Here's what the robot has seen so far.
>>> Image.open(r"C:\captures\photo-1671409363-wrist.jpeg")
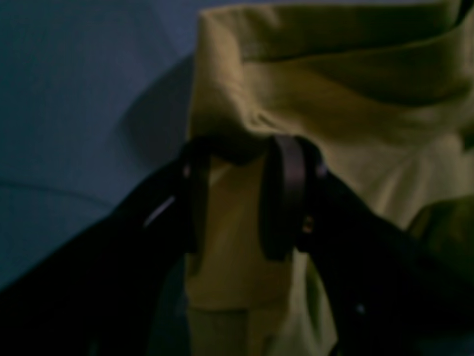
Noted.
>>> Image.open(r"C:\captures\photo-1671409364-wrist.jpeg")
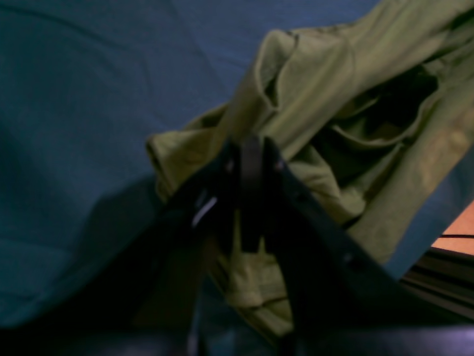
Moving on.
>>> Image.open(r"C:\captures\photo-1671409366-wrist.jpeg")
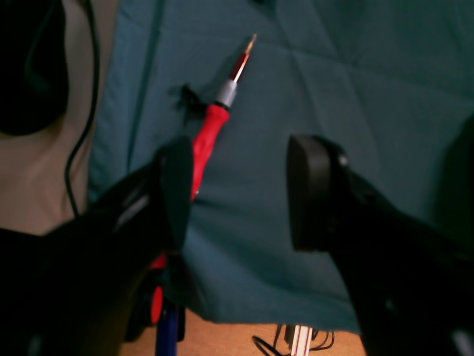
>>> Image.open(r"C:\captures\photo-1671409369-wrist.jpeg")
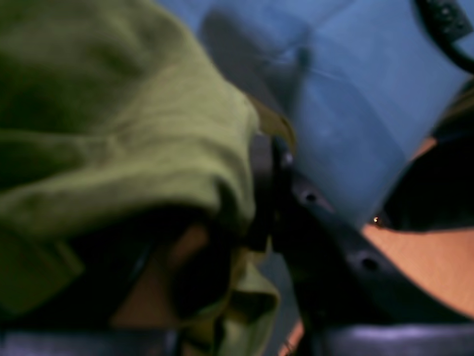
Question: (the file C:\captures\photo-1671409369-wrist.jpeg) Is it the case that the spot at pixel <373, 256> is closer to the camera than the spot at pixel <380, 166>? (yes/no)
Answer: Yes

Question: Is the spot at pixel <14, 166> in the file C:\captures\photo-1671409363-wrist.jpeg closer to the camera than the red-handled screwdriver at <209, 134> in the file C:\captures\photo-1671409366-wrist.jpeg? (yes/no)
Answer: Yes

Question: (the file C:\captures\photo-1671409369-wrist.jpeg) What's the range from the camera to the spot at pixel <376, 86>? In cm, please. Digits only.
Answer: 29.2

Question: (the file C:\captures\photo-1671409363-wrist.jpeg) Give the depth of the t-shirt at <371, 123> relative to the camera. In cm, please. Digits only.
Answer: 11.8

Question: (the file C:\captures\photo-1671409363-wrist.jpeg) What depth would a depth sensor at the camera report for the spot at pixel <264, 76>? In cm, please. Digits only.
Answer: 11.3

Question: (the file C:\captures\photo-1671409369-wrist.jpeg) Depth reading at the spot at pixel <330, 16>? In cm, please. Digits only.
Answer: 30.2

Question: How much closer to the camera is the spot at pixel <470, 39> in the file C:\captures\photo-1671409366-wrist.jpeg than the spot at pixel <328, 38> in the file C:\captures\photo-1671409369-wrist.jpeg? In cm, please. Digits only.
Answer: 9.2

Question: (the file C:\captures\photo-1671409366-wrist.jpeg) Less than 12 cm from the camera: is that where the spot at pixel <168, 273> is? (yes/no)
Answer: No

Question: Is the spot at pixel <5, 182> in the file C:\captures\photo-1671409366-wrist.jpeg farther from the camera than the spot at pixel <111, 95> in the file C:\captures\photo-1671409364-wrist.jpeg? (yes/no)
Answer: Yes

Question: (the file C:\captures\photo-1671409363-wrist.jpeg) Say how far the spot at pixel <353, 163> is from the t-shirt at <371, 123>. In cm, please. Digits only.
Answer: 2.0

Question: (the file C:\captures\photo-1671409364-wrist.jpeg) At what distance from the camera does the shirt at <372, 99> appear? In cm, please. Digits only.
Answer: 21.1

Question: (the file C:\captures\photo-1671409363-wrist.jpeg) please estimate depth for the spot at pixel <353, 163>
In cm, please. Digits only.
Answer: 12.3

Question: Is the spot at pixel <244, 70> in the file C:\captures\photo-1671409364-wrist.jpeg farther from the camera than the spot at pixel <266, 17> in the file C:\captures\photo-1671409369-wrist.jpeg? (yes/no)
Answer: No

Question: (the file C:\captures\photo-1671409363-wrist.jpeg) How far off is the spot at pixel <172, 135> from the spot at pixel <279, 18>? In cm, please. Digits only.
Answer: 6.5

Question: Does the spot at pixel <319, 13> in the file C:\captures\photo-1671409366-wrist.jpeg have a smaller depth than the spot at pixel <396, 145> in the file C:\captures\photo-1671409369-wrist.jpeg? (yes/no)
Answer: Yes

